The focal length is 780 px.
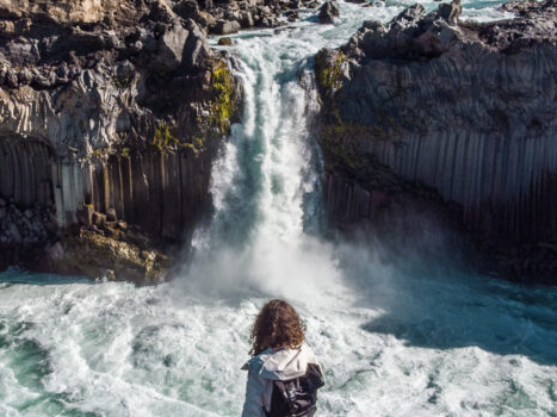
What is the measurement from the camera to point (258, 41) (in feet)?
95.4

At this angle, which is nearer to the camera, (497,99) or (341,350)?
(341,350)

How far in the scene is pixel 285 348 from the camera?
24.7ft

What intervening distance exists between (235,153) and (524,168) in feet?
29.1

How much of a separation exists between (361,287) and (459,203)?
176 inches

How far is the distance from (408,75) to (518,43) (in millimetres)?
3322

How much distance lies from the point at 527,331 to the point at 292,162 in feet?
28.6

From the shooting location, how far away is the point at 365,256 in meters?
24.9

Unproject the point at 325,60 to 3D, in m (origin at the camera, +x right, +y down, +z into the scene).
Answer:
(1.49, -4.87, 25.64)

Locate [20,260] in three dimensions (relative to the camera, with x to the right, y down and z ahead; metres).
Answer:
(-8.19, 1.65, 24.11)

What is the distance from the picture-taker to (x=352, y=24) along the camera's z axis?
33553 mm

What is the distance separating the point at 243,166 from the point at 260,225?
2.04 m

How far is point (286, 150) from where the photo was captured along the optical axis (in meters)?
25.2

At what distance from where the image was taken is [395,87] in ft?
82.3

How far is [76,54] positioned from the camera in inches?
956

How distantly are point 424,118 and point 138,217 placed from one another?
376 inches

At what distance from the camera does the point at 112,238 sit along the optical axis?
23990mm

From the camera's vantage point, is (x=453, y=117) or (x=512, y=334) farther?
(x=453, y=117)

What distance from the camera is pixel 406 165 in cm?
2538

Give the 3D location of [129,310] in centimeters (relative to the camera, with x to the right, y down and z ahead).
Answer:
(-424, 289, 2177)

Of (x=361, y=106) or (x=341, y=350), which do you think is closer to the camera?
(x=341, y=350)
